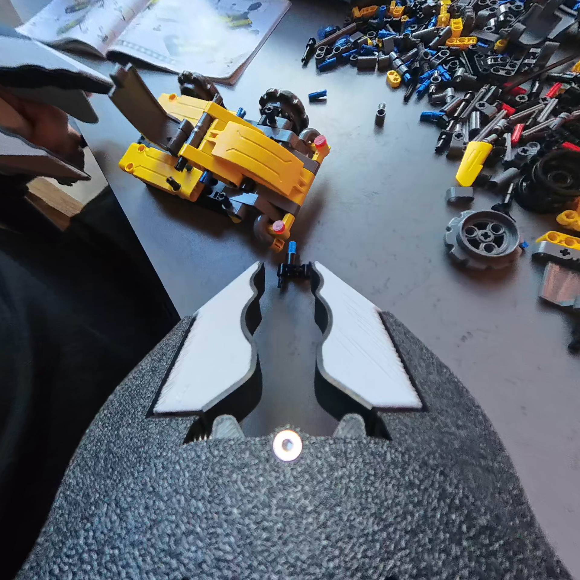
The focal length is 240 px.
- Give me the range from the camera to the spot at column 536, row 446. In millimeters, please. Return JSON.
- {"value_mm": 118}
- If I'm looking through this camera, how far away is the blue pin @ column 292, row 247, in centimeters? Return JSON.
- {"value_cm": 14.8}
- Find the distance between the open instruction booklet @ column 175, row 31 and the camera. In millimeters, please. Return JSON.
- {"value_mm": 270}
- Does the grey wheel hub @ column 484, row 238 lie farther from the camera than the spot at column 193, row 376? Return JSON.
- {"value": true}
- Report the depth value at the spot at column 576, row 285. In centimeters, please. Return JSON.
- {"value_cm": 13.4}
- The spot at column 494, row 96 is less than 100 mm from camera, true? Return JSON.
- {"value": false}
